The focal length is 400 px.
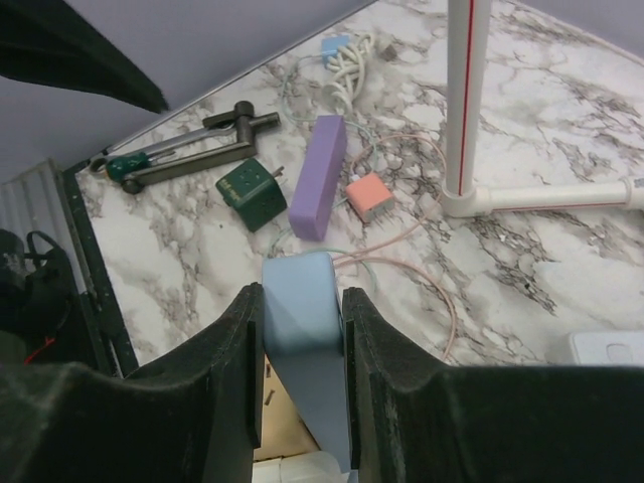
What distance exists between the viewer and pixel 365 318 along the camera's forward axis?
10.7cm

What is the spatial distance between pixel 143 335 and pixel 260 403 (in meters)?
0.372

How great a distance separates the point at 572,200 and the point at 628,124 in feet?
0.496

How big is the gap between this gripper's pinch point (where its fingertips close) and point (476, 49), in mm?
211

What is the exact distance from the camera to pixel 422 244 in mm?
432

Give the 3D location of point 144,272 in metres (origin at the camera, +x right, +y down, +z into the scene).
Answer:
(-0.223, 0.035, 0.486)

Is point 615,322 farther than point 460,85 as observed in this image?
Yes

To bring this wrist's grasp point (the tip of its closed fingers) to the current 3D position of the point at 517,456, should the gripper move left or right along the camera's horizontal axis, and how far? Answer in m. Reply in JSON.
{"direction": "right", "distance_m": 0.021}

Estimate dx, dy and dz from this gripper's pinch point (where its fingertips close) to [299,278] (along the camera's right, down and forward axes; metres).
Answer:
(-0.003, -0.007, -0.003)

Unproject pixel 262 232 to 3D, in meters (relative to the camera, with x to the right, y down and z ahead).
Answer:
(-0.076, -0.013, 0.481)

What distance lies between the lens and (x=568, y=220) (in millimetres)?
412

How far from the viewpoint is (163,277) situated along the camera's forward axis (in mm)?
477

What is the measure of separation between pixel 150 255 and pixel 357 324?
0.456 meters

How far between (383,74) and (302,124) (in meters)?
0.143

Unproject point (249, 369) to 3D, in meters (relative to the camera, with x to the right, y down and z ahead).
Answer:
(-0.021, 0.035, 0.110)

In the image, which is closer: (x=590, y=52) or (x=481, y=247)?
(x=481, y=247)

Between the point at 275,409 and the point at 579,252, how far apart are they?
35.5 centimetres

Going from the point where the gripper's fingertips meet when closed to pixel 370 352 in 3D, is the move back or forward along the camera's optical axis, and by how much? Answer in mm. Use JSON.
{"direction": "back", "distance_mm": 64}

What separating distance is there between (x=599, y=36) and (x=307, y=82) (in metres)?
0.410

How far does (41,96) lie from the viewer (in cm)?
56.5

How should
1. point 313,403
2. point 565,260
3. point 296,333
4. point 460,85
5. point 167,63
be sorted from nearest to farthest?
point 296,333
point 313,403
point 460,85
point 565,260
point 167,63

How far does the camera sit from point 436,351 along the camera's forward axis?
0.374 meters

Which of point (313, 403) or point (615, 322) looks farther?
point (615, 322)

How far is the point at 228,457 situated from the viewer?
8.7 cm

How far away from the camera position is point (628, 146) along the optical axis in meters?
0.441

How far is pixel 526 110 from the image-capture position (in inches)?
19.49

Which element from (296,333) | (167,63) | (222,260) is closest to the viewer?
(296,333)
